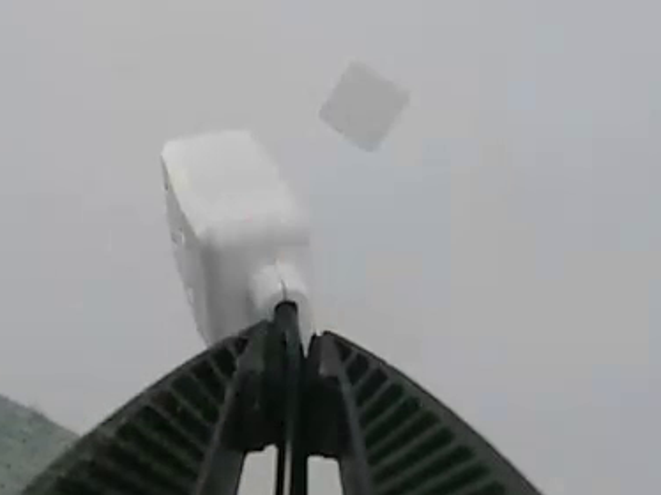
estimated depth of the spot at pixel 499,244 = 673 millimeters
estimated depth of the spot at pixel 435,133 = 667 millimeters
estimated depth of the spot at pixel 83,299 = 674 millimeters
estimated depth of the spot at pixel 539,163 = 669 millimeters
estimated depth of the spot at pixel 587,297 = 677 millimeters
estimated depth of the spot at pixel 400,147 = 667 millimeters
